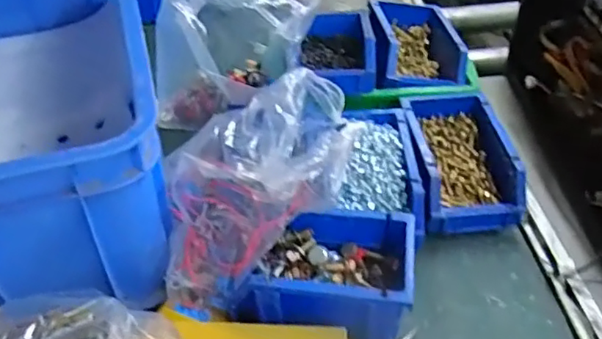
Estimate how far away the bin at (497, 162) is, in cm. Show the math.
Endpoints: (465, 94), (465, 233)
True size: about 15.3 cm
Apparent size = 233 - 94 = 139 px
Focal length: about 590 px
Depth = focal length * true size / apparent size = 590 * 15.3 / 139 = 64.9 cm
